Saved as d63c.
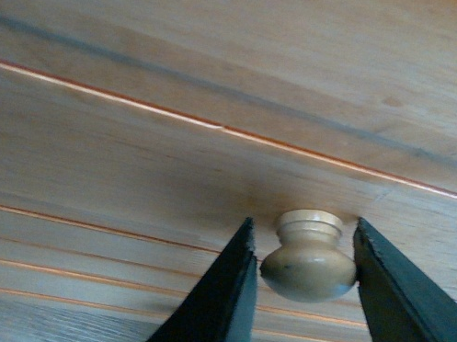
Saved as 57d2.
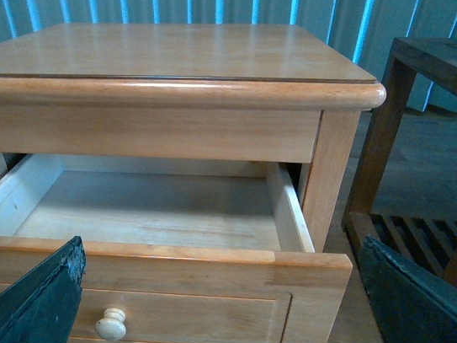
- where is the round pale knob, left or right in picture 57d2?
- left
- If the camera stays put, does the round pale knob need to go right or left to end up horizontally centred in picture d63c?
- left
